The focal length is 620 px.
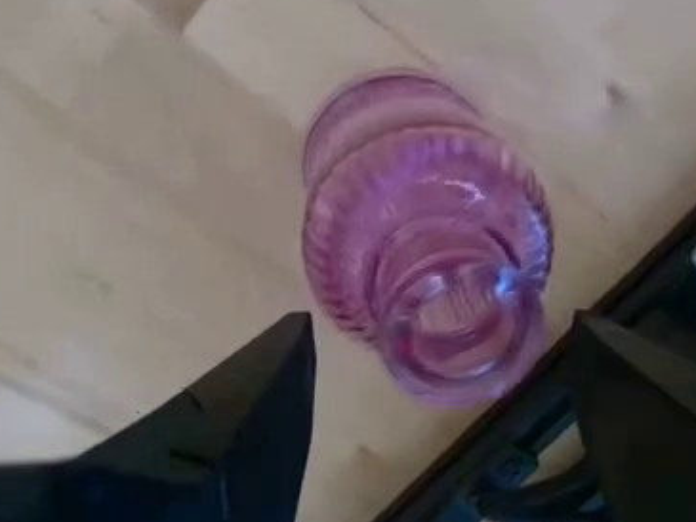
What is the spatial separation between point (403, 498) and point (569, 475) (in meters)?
0.074

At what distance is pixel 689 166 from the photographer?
22.2 cm

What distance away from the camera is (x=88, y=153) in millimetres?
220

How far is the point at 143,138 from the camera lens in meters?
0.218

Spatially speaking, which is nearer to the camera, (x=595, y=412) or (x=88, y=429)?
(x=595, y=412)

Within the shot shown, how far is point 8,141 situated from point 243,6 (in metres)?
0.095

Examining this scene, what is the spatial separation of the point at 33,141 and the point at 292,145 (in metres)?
0.089

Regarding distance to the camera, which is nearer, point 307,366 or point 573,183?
point 307,366

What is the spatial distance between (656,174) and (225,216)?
0.161 metres

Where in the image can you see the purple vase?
[424,258]

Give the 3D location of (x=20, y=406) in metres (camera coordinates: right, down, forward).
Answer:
(-0.133, 0.059, 0.261)

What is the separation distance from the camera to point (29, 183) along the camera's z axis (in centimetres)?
22.5

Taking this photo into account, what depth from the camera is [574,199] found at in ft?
0.746

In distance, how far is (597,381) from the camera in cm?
9.2

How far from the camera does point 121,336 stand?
0.248m

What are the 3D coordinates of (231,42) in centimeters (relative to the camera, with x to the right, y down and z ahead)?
(-3.8, -7.3, 20.6)

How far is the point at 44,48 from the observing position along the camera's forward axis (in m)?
0.207

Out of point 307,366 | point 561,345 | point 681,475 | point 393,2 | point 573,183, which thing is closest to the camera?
point 681,475
